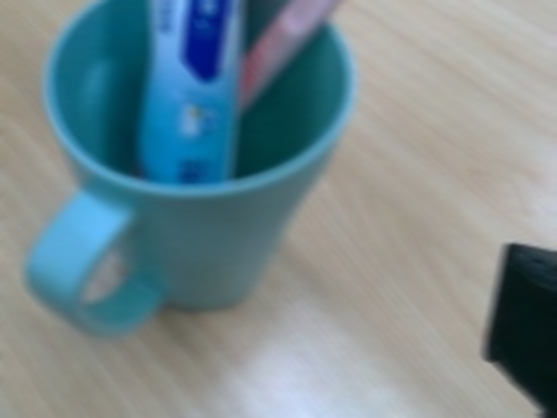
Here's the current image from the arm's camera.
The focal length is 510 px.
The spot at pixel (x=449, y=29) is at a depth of 32.1 centimetres.
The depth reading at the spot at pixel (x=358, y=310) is 21.8 centimetres.
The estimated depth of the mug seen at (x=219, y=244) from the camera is 14.6 centimetres.
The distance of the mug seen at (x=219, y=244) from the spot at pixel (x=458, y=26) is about 24.5 centimetres.
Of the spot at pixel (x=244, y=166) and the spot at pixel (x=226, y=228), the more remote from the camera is the spot at pixel (x=244, y=166).
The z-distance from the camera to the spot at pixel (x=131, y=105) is 18.3 centimetres.
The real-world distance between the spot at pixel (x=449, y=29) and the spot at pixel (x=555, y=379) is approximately 27.9 centimetres.
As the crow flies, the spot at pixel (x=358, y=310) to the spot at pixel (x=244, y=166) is 7.9 centimetres.
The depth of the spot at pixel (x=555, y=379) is 8.2 centimetres.
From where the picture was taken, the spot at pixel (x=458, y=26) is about 32.3 centimetres away.
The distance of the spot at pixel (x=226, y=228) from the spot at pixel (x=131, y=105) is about 7.5 centimetres.
